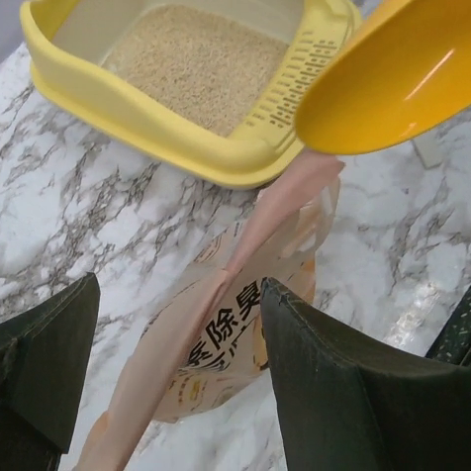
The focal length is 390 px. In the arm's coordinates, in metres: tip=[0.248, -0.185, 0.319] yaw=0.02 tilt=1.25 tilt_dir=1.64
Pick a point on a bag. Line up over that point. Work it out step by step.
Bag: pixel (214, 336)
Where the gripper would land: (206, 322)
Offset right in the image: about 0.003 m
Offset up in the image: about -0.007 m
Image right, in the arm's axes = (cos(yaw), sin(yaw)) = (cos(0.02), sin(0.02)) = (1.000, 0.020)
Image up, in the arm's axes = (-sin(yaw), cos(yaw)) = (-0.020, 1.000)
Move = offset right * image right + offset up * image up = 0.003 * (1.000, 0.020) + (-0.007) * (-0.020, 1.000) = (0.003, -0.007) m
New position = tip + move = (0.248, -0.185) + (0.003, -0.007) = (0.251, -0.192) m
Distance to move = sqrt(0.003^2 + (-0.007)^2) = 0.008 m
Lined up before the move (within 0.02 m)? 0.008 < 0.02, so yes
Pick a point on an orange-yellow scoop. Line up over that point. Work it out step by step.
Orange-yellow scoop: pixel (426, 54)
Where the gripper would land: (206, 322)
Offset right in the image: about 0.087 m
Offset up in the image: about 0.061 m
Image right, in the arm's axes = (cos(yaw), sin(yaw)) = (cos(0.02), sin(0.02)) = (1.000, 0.020)
Image up, in the arm's axes = (-sin(yaw), cos(yaw)) = (-0.020, 1.000)
Move = offset right * image right + offset up * image up = 0.087 * (1.000, 0.020) + 0.061 * (-0.020, 1.000) = (0.086, 0.063) m
New position = tip + move = (0.248, -0.185) + (0.086, 0.063) = (0.334, -0.122) m
Distance to move = sqrt(0.086^2 + 0.063^2) = 0.107 m
Lined up before the move (within 0.02 m)? 0.107 >= 0.02, so no
